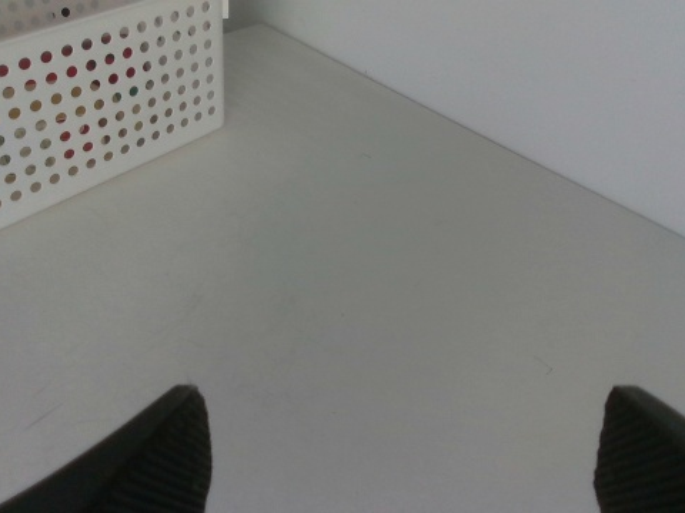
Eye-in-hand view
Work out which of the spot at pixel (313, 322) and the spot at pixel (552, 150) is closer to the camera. the spot at pixel (313, 322)
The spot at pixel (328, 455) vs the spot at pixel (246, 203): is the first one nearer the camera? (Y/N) Y
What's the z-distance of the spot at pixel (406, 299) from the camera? 46.9 cm
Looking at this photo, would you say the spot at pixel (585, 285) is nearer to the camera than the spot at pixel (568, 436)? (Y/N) N
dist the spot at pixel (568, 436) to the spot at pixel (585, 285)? 14.5 cm
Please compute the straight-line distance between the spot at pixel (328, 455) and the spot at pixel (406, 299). 14.0 cm
